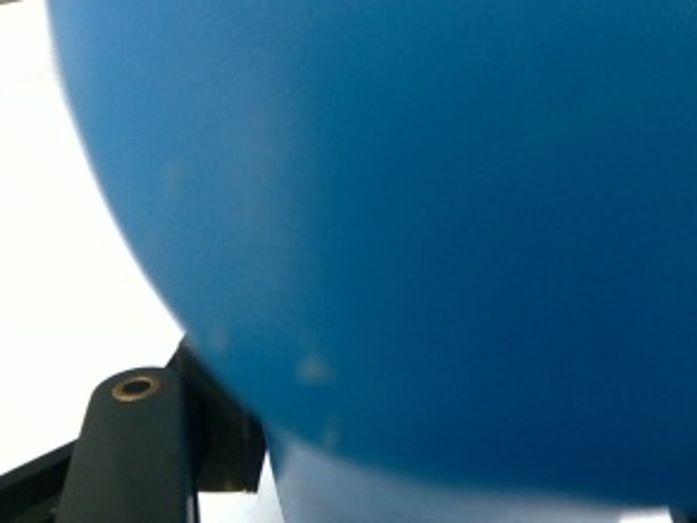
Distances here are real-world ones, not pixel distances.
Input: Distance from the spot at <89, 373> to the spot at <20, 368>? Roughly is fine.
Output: approx. 3 cm
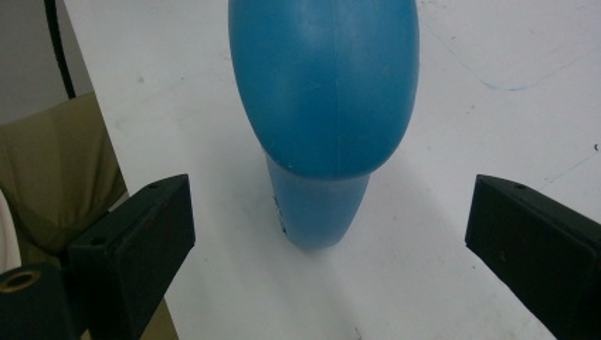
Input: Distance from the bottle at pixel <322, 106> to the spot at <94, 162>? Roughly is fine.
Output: approx. 45 cm
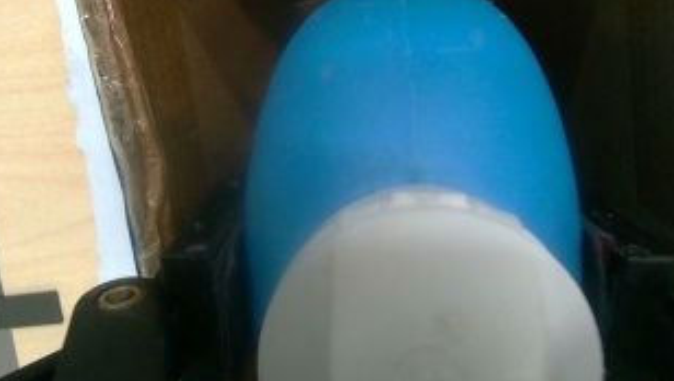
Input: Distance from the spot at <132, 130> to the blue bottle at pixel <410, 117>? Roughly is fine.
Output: approx. 5 cm
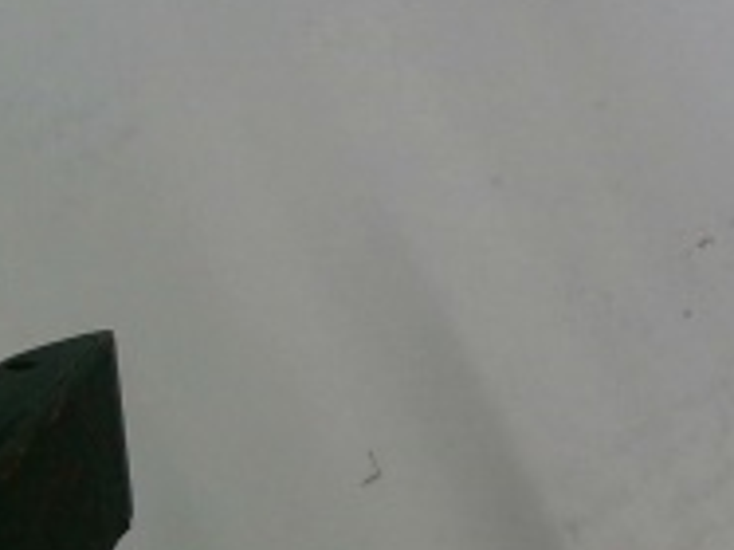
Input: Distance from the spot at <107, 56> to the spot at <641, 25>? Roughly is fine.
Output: approx. 15 cm
